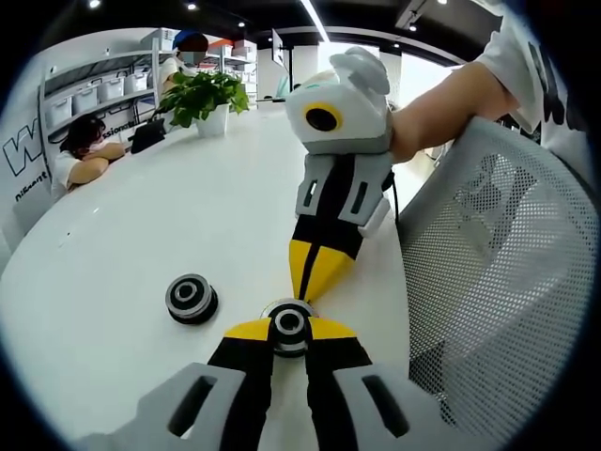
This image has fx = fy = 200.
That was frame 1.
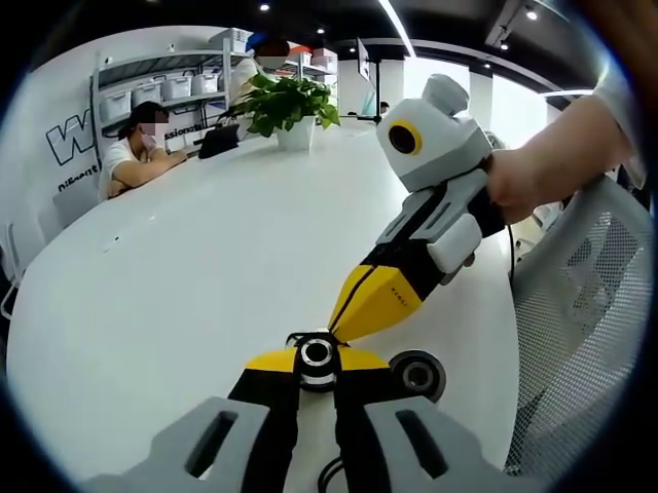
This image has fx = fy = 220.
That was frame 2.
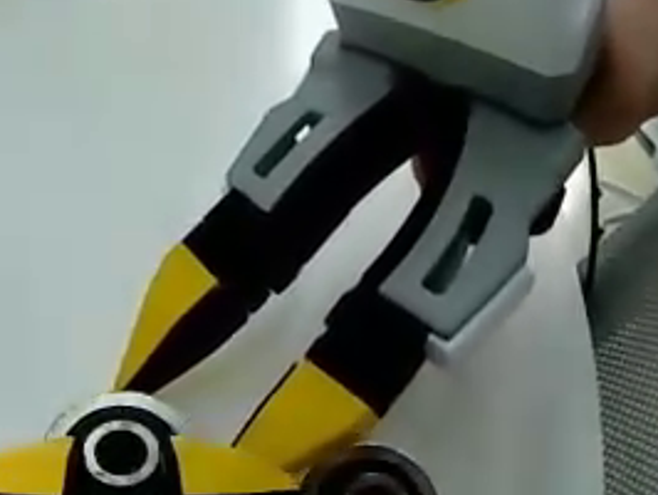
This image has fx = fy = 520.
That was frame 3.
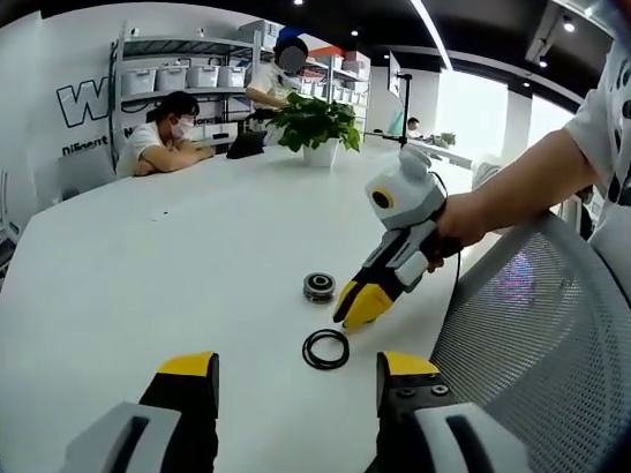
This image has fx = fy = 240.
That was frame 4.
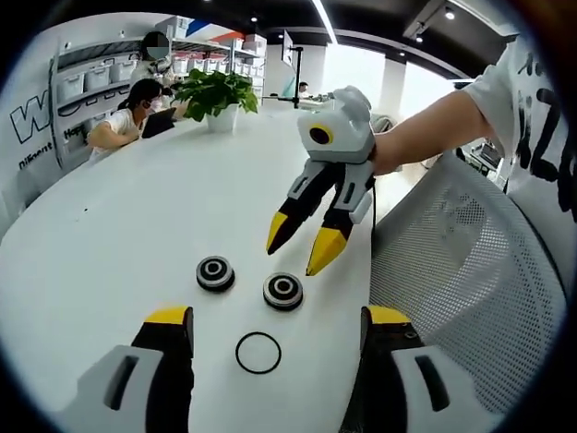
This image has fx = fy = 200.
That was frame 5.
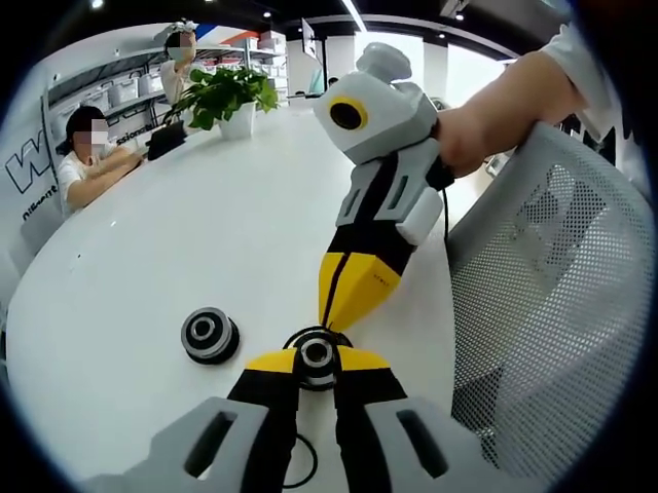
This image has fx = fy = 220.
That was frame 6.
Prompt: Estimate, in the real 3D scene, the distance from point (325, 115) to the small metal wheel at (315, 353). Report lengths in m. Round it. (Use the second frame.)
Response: 0.72 m

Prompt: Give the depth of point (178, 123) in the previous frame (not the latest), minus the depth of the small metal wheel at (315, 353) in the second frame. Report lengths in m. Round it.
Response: 0.89 m

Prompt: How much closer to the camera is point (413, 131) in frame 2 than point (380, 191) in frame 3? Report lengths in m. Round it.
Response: 0.15 m

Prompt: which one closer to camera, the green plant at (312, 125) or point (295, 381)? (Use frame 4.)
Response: point (295, 381)

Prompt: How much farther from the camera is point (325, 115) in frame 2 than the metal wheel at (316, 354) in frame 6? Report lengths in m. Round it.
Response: 0.50 m

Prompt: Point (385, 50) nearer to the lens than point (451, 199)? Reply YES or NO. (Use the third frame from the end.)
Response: NO

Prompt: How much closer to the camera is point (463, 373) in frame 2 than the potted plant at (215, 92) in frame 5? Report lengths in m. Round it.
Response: 0.50 m

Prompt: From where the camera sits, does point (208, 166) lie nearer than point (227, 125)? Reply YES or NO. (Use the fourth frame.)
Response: YES

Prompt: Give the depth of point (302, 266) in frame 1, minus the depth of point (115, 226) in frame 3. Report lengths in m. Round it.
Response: -0.06 m

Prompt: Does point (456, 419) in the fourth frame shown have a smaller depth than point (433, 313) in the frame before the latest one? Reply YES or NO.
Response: YES

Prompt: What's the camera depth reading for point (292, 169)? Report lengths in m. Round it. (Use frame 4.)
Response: 0.92 m

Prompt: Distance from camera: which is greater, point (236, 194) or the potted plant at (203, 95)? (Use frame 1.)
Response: the potted plant at (203, 95)

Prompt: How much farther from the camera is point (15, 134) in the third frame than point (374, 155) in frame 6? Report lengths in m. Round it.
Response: 0.09 m

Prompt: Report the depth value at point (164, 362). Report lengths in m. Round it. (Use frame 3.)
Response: 0.14 m

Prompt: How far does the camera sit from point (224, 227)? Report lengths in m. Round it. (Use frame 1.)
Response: 0.23 m

